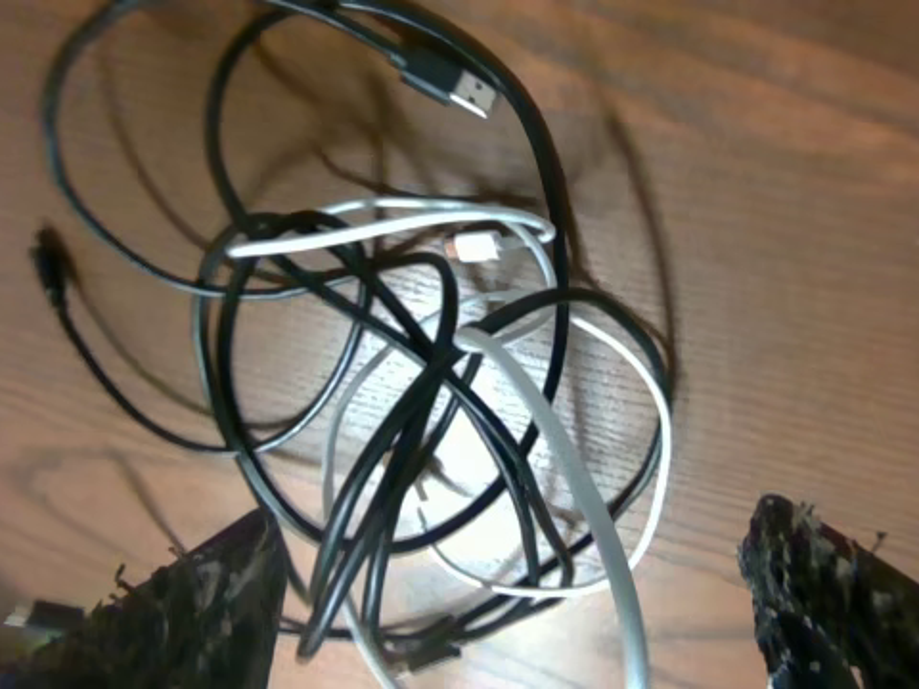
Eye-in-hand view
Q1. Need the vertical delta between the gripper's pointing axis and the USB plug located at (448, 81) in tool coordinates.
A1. 0.065 meters up

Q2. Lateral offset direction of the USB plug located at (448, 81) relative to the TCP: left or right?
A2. left

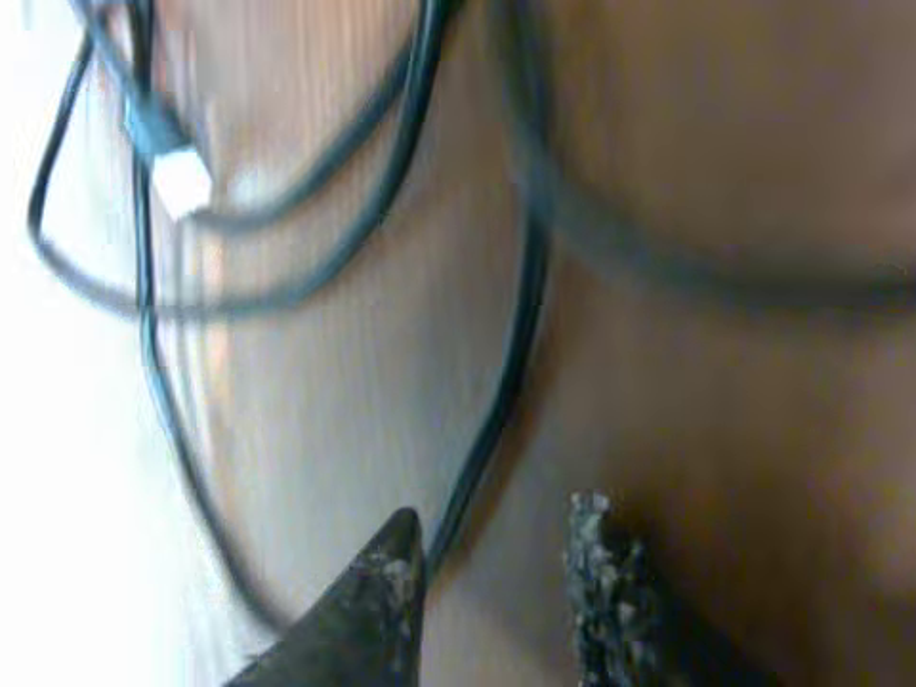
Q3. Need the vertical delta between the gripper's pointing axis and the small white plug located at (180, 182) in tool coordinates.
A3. 0.036 meters up

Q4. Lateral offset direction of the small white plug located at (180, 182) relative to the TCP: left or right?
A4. left

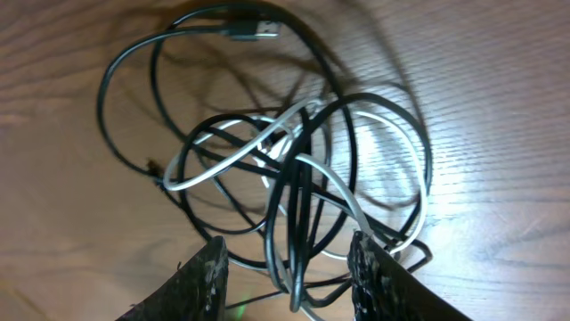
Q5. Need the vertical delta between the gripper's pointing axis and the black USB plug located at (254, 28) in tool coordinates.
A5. 0.070 meters up

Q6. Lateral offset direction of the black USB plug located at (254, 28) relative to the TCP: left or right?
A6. left

